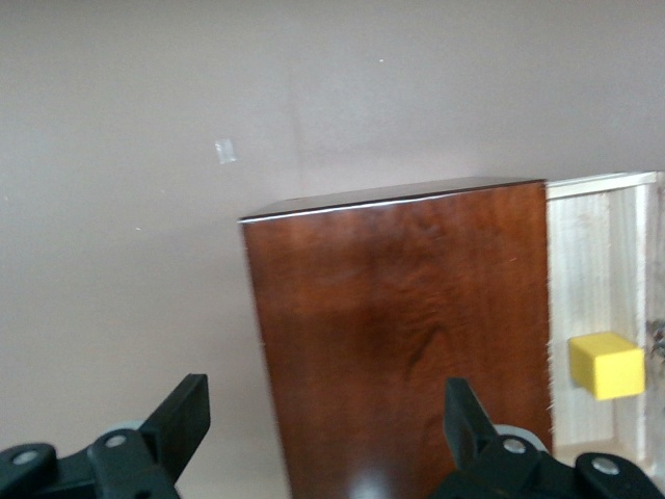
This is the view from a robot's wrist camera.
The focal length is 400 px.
camera to the tray at (596, 260) distance pls Answer: 0.428m
Check which of the point at (157, 261) and the block at (605, 366) is farther from the camera. Answer: The point at (157, 261)
Guess how far the point at (583, 379) is from the lens. Answer: 0.430m
